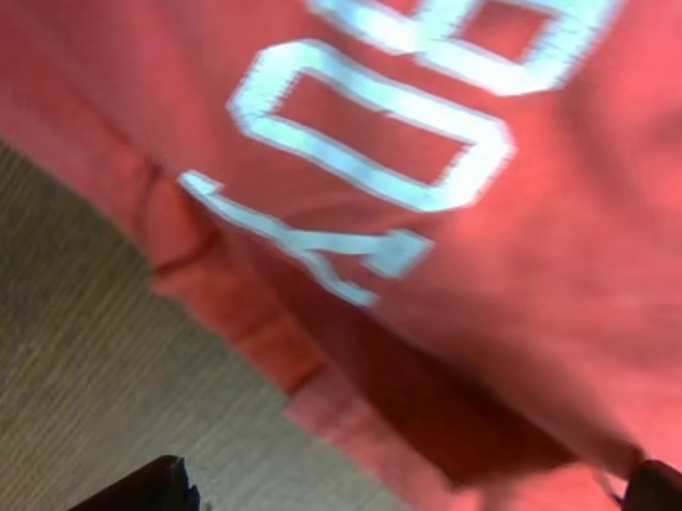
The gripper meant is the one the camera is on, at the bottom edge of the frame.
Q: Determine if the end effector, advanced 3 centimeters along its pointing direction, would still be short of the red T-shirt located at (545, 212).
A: No
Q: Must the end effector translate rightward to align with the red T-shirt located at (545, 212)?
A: Yes
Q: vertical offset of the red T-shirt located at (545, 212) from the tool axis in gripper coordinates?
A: Up 4.5 centimeters
